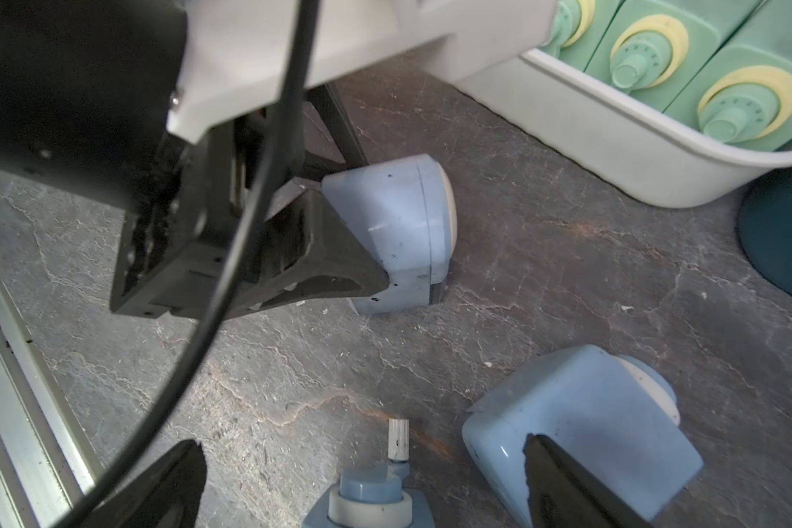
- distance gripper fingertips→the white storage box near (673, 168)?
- about 9.1 inches
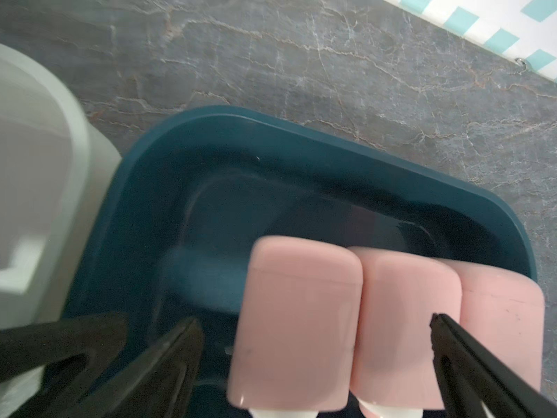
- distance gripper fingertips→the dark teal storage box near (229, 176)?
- about 4.8 inches
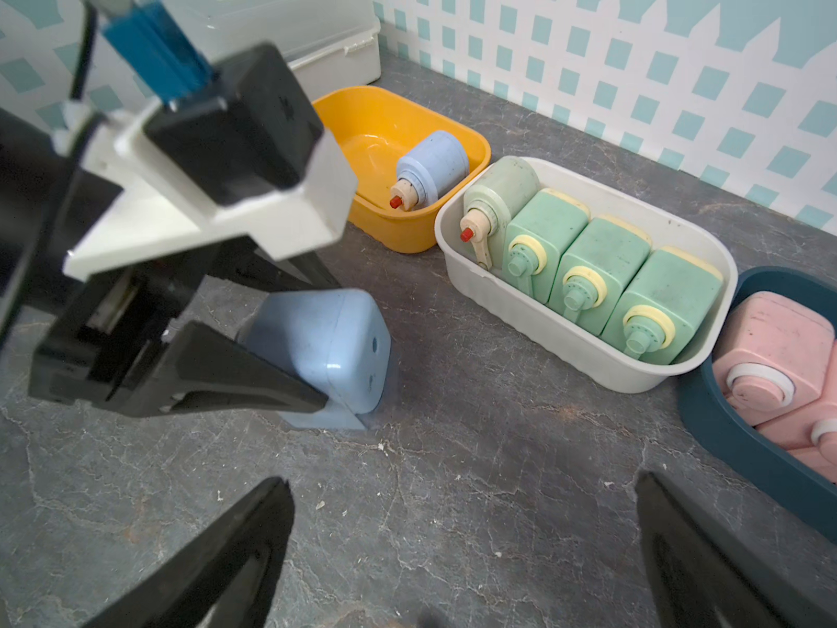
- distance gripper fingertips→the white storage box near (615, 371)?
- about 8.3 inches
